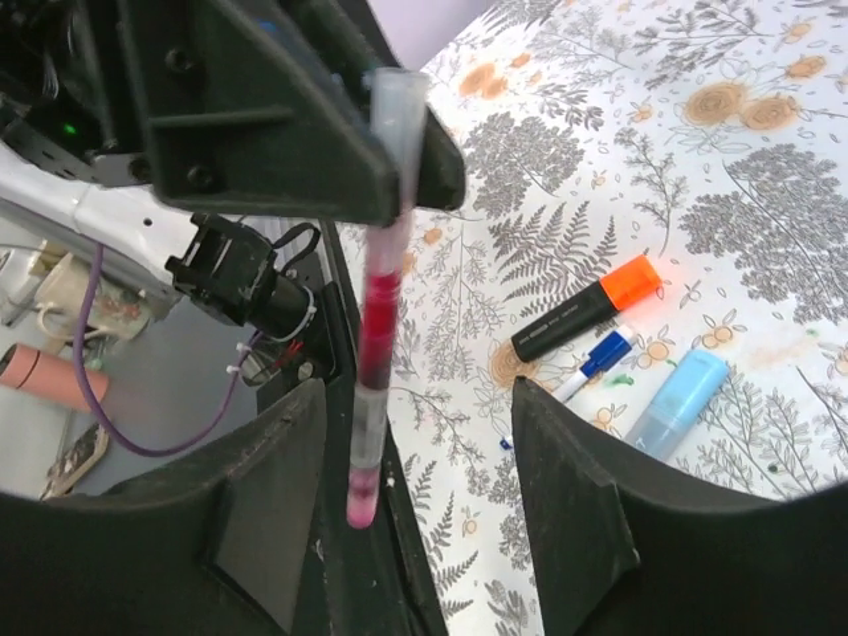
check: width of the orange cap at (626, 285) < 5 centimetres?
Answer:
yes
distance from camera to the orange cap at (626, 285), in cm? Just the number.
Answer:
33.3
